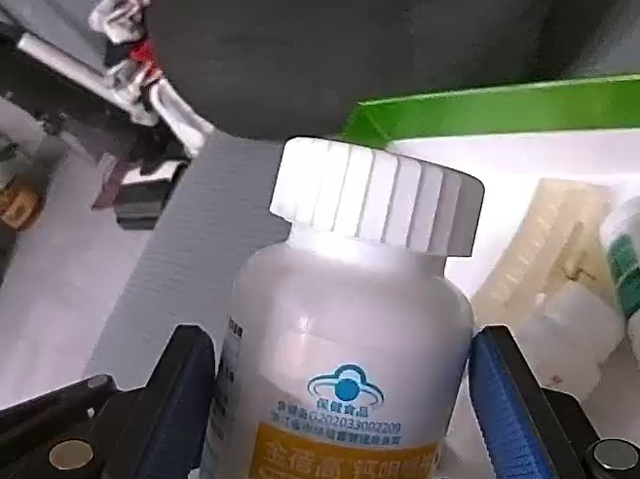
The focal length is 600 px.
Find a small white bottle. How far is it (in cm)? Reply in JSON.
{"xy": [349, 333], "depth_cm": 9.5}
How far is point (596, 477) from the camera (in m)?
0.069
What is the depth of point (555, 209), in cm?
26.7
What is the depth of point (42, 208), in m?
2.090
